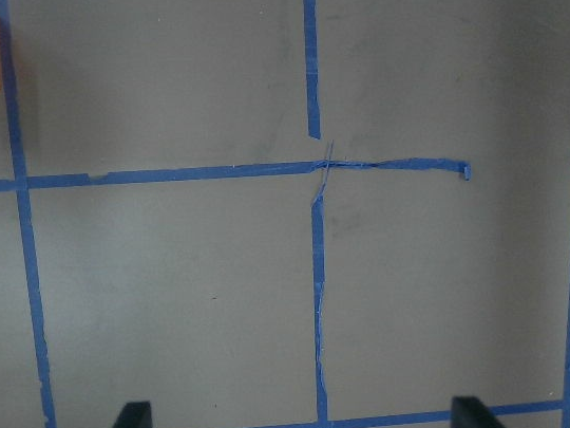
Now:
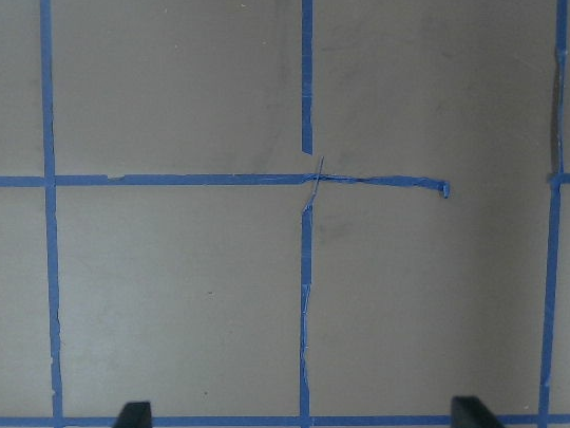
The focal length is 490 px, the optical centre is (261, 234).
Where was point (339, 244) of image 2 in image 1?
[353, 237]
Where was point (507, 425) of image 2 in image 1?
[529, 414]
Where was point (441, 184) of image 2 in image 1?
[462, 165]
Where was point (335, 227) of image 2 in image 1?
[348, 219]
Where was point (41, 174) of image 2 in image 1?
[11, 177]
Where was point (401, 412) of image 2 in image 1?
[424, 409]
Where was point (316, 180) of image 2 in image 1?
[326, 167]
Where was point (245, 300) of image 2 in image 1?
[253, 304]
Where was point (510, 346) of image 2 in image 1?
[534, 332]
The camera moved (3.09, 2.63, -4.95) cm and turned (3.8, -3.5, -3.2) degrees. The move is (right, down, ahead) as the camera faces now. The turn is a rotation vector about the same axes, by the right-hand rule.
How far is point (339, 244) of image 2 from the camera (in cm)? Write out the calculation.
In image 1: (353, 237)
Lens distortion: small
Without the rotation = (353, 237) rotated by (-3.8, 3.5, 3.2) degrees = (383, 276)
Disparity in x = 383 - 339 = 44 px
Pixels from centre = 383 - 261 = 122 px
Depth = (focal length * move right - pixels from centre * move ahead) / disparity = (490 * 3.09 - 122 * (-4.95)) / 44 = (1514.1 - (-603.9)) / 44 = 2118 / 44 = 48.1 cm
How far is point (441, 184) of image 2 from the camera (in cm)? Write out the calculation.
In image 1: (462, 165)
Lens distortion: small
Without the rotation = (462, 165) rotated by (-3.8, 3.5, 3.2) degrees = (499, 209)
Disparity in x = 499 - 441 = 58 px
Pixels from centre = 499 - 261 = 238 px
Depth = (focal length * move right - pixels from centre * move ahead) / disparity = (490 * 3.09 - 238 * (-4.95)) / 58 = (1514.1 - (-1178.1)) / 58 = 2692.2 / 58 = 46.4 cm
